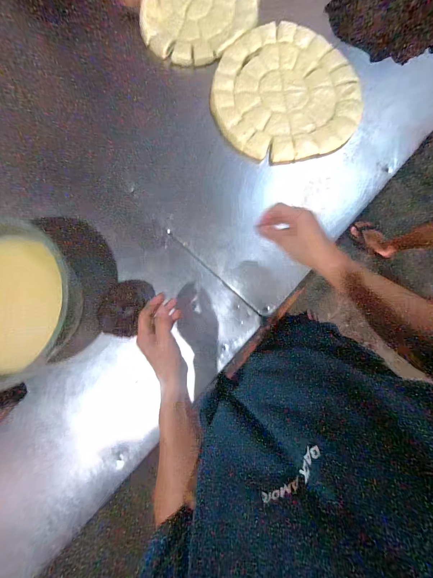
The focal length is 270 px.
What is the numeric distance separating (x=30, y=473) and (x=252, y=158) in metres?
0.796

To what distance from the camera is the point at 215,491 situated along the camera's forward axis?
0.391 meters

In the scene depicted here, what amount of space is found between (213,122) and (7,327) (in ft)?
2.131

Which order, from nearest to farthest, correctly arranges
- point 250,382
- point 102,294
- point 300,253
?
point 300,253 < point 250,382 < point 102,294

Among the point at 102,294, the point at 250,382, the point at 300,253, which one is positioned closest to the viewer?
the point at 300,253

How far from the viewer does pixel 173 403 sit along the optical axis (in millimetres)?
400

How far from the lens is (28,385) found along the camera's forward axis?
541mm

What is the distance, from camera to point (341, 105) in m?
0.559

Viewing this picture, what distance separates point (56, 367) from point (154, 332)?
0.892 ft

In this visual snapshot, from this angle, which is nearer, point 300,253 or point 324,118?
point 300,253

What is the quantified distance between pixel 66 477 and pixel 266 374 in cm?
44.3

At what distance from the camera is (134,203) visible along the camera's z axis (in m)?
0.574

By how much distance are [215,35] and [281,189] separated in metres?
0.397

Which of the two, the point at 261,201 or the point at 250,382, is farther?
the point at 261,201

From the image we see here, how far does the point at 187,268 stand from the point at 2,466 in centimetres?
54.6

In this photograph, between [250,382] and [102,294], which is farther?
[102,294]

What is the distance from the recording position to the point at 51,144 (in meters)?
0.546

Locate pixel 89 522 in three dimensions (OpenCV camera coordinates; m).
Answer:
(-0.241, 0.443, 0.508)

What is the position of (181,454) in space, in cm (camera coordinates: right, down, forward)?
(-5.1, 24.0, 38.8)

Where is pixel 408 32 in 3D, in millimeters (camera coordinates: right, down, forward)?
(413, -553, 577)

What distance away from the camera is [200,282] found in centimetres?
54.6

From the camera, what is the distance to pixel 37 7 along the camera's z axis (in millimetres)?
534

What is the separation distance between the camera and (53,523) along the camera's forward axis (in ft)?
1.697
